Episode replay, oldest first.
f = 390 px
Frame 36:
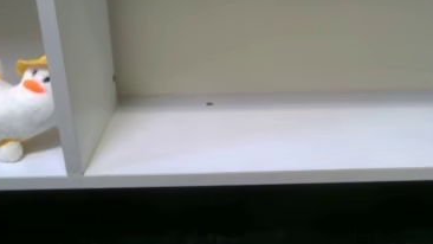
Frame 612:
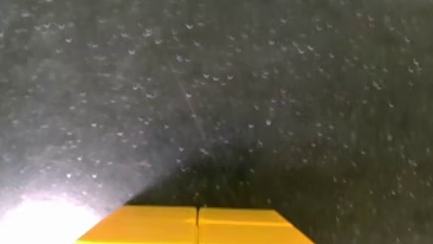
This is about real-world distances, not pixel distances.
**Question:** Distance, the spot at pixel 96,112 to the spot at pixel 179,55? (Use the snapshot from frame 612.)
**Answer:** 32 mm

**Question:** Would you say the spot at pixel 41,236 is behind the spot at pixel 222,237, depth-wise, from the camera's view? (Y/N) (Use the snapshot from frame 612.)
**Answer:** Y

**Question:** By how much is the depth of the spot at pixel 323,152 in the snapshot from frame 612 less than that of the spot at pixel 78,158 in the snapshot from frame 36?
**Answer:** 178 mm

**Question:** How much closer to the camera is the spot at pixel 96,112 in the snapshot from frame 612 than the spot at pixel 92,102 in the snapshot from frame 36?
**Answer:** 226 mm

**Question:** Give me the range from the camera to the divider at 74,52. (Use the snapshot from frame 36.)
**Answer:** 306 mm

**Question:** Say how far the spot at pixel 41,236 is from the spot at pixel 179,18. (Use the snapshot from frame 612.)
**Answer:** 83 mm

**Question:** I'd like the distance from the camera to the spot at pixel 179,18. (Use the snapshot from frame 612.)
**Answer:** 127 mm

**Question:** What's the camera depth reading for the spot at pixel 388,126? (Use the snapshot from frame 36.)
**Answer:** 401 mm

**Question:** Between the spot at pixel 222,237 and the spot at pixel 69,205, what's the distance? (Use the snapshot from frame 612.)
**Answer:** 60 mm

